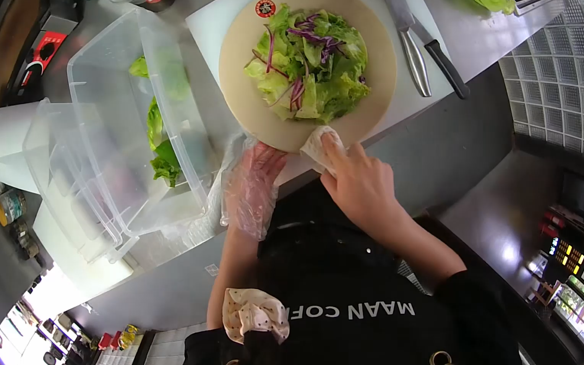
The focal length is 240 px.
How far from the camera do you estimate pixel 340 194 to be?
290 mm

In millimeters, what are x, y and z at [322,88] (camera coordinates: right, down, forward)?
(40, -125, 296)

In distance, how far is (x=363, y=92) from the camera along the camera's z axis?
12.63 inches

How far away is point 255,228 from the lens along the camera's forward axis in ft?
1.019

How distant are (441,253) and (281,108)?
0.305 m

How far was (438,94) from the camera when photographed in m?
0.346

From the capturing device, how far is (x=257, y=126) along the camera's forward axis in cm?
32.9

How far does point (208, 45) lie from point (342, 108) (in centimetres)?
22.4

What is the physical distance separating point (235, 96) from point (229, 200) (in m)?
0.146

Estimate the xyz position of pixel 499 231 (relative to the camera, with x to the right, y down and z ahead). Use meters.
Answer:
(1.729, 0.476, 1.371)

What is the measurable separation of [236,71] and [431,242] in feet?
1.171

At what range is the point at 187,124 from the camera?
1.167 feet

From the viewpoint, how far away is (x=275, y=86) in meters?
0.292

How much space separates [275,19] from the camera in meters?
0.273

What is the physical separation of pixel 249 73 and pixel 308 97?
0.095 m

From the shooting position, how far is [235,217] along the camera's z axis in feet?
0.965

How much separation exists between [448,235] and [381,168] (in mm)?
1034

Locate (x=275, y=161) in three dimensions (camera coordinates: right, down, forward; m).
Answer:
(-0.025, -0.031, 0.355)
